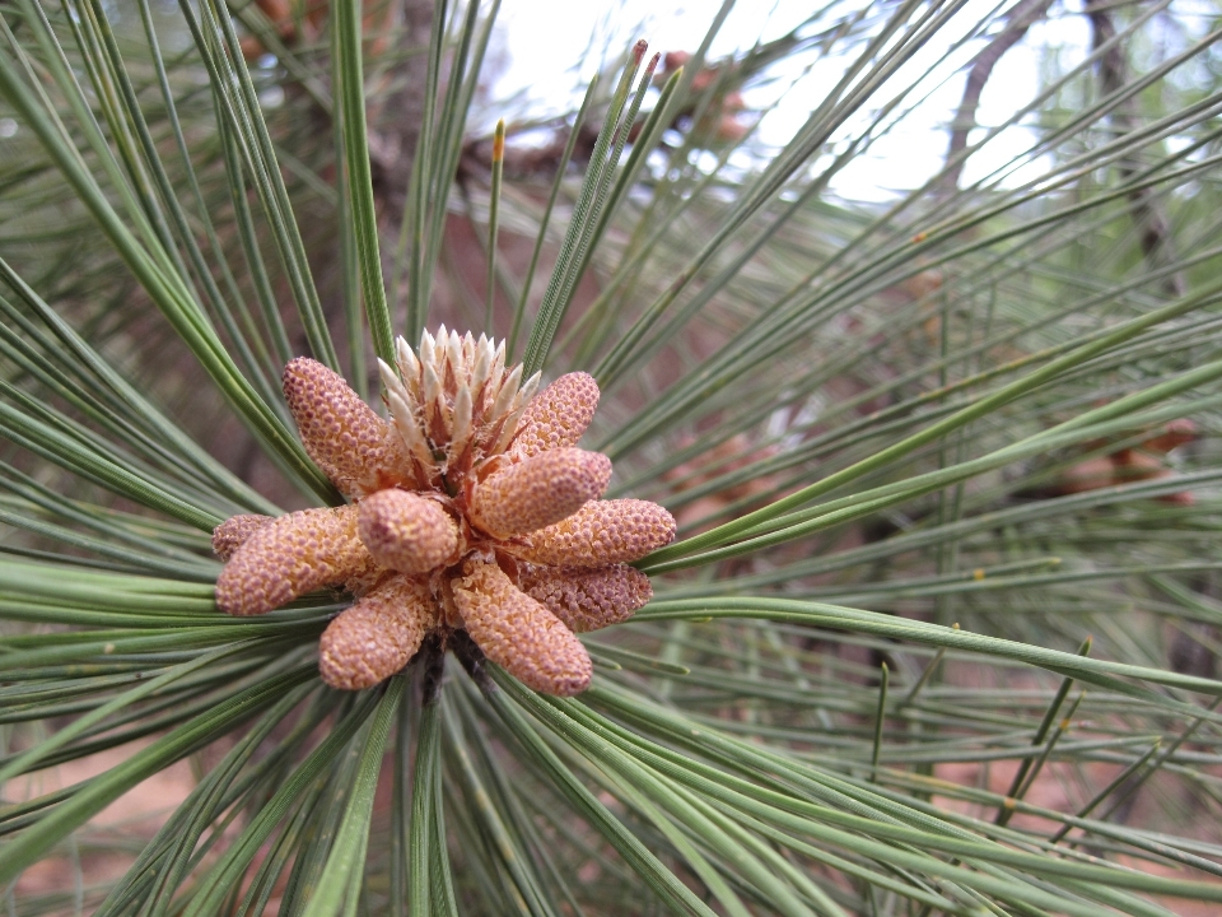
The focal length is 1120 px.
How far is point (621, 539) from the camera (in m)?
0.150
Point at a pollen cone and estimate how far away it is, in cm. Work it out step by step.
Position in the image: (602, 535)
Edges: (514, 553), (674, 520)
Apparent size = √((674 - 514)² + (553 - 520)²) = 163 px
Real size ≈ 2.2 cm
Depth = focal length × real size / apparent size = 1120 × 2.2 / 163 = 15.1 cm
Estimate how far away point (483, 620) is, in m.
0.144
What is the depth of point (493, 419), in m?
0.157
